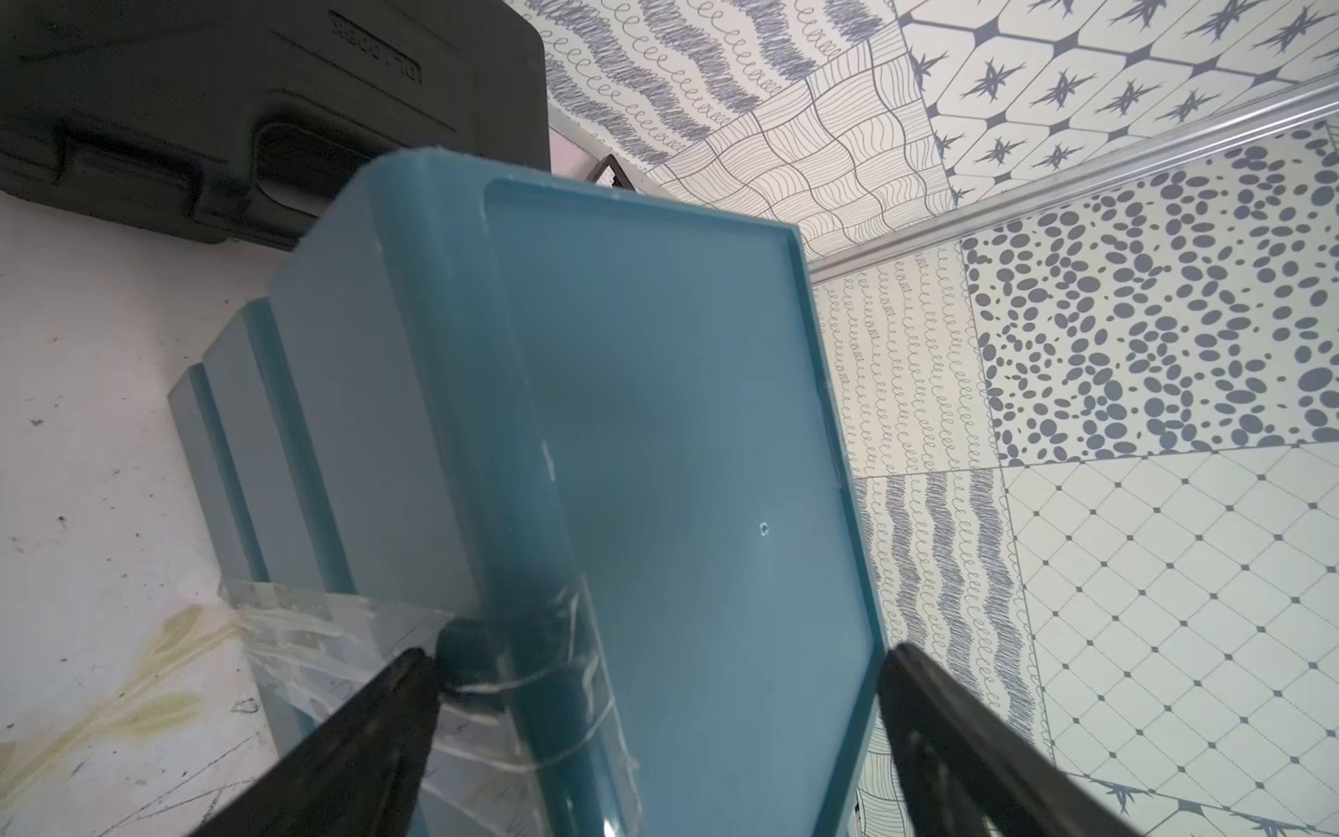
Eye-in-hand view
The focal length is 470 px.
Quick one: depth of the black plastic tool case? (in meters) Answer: I'd estimate 0.183 metres.
